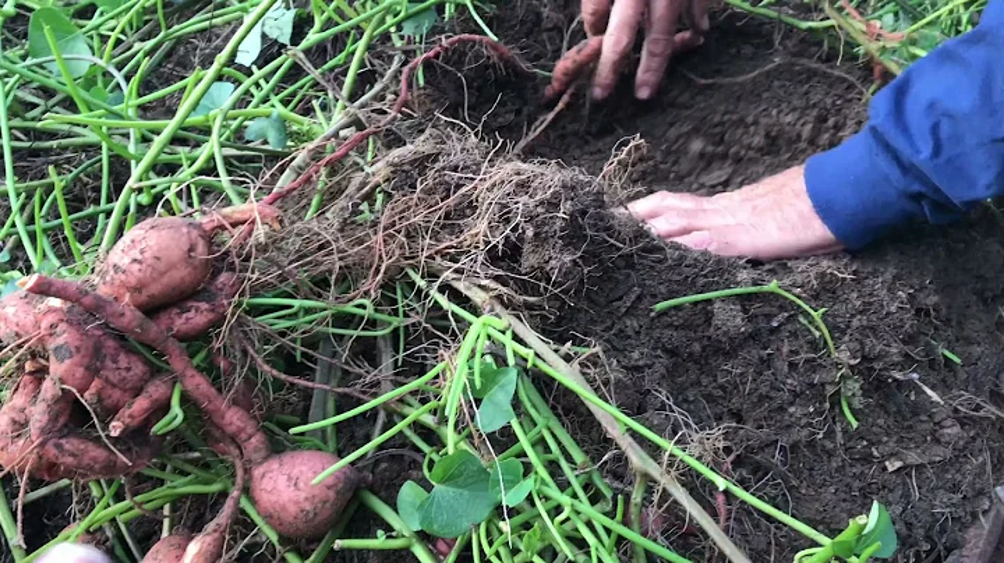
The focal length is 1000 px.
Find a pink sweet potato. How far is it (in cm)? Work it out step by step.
Pixel: (169, 257)
Opposite edges: (98, 293), (269, 206)
Apparent span = sqrt((269 - 98)^2 + (293 - 206)^2) = 192 px
True span ≈ 13.4 cm
Depth = focal length * true span / apparent span = 1000 * 13.4 / 192 = 69.8 cm
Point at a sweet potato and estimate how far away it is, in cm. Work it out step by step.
Pixel: (169, 350)
Opposite edges: (32, 275), (269, 448)
Apparent span = sqrt((269 - 32)^2 + (448 - 275)^2) = 293 px
True span ≈ 20.7 cm
Depth = focal length * true span / apparent span = 1000 * 20.7 / 293 = 70.6 cm
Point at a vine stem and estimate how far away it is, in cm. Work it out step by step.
Pixel: (787, 296)
Opposite edges: (661, 301), (847, 369)
Apparent span = sqrt((847 - 661)^2 + (369 - 301)^2) = 198 px
True span ≈ 15.9 cm
Depth = focal length * true span / apparent span = 1000 * 15.9 / 198 = 80.3 cm
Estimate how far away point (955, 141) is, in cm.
83.4
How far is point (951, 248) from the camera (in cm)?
89.7
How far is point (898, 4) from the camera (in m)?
1.048
